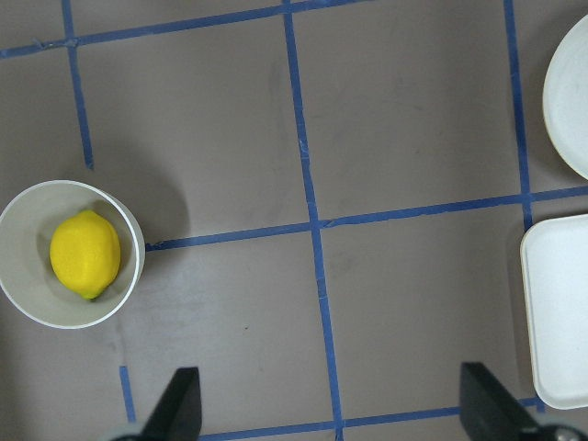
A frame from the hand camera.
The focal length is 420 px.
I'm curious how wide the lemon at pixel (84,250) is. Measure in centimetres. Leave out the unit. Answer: 7.6
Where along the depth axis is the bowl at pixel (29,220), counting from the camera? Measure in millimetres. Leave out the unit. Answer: 451
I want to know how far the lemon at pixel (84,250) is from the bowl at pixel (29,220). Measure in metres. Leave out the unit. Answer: 0.076
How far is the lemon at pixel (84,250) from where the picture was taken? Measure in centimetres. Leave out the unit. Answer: 43.5
